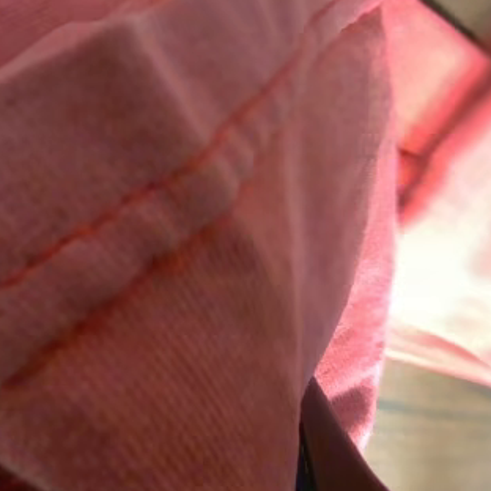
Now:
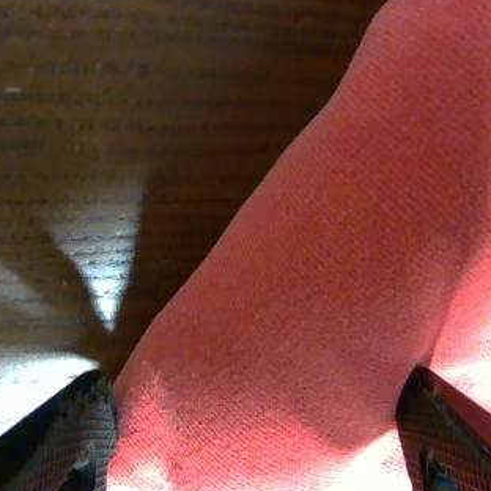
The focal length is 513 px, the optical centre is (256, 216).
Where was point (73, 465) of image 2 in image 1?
on the gripper
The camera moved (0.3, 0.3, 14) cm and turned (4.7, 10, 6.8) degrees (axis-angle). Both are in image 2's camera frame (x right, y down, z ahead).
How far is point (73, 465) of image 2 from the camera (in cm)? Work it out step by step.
Same point in image 1: it moves with the camera, so can't triangulate
Estimated depth ~ 7.6 cm
